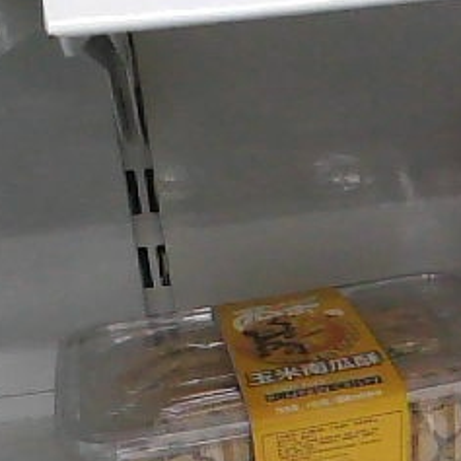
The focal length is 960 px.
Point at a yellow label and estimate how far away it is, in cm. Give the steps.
Position in the image: (318, 378)
Endpoints: (251, 430), (405, 396)
Size in the image = sqrt((405 - 251)**2 + (430 - 396)**2) = 158 px
Actual size ~ 7.3 cm
Depth = focal length * actual size / size in the image = 960 * 7.3 / 158 = 44.4 cm
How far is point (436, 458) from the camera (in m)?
0.48
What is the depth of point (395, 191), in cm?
62.1
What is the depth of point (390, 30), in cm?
57.9
